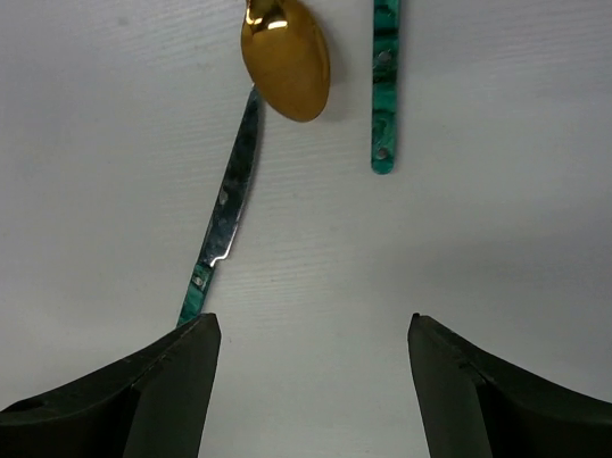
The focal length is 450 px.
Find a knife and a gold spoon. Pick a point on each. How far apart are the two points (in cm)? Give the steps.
Knife: at (230, 203), depth ≈ 27.6 cm
Gold spoon: at (283, 41), depth ≈ 21.4 cm
Offset in the image plane ≈ 7.9 cm
Depth offset = 27.6 - 21.4 = 6.2 cm
Straight-line distance = √(offset in the image plane² + depth offset²) = √(7.9² + 6.2²) = 10.0 cm
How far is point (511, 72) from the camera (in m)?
0.215
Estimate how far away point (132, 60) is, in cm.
25.6
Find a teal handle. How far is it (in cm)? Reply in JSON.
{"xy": [203, 274], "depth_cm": 29.9}
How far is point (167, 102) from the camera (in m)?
0.262
